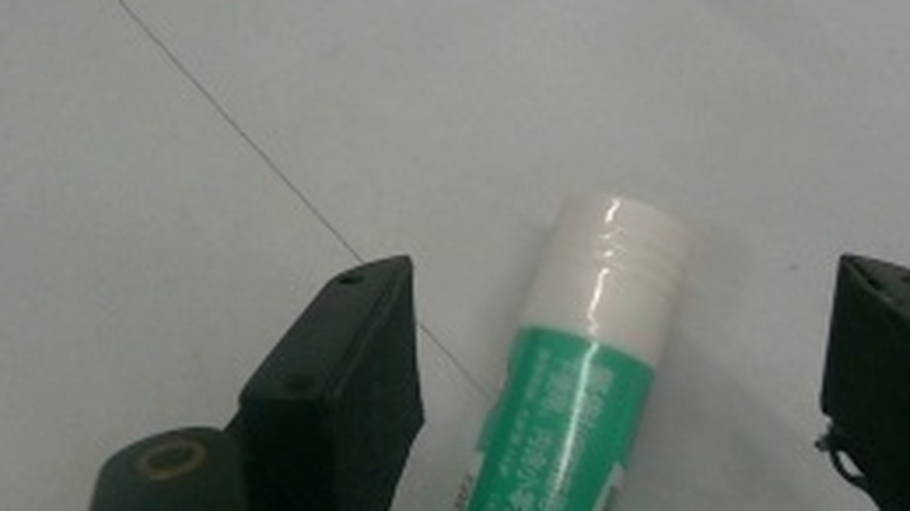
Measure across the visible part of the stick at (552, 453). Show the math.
Real span: about 2.3 cm
Opposite edges: (485, 431), (621, 477)
Span in the image = sqrt((621 - 485)^2 + (477 - 431)^2) = 144 px
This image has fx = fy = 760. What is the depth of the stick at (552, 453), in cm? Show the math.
Distance from the camera = focal length * real span / span in the image = 760 * 2.3 / 144 = 12.1 cm
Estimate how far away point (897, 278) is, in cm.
9.1
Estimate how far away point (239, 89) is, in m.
0.173
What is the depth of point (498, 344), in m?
0.150
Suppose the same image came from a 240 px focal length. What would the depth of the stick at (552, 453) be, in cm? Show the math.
Distance from the camera = focal length * real span / span in the image = 240 * 2.3 / 144 = 3.8 cm
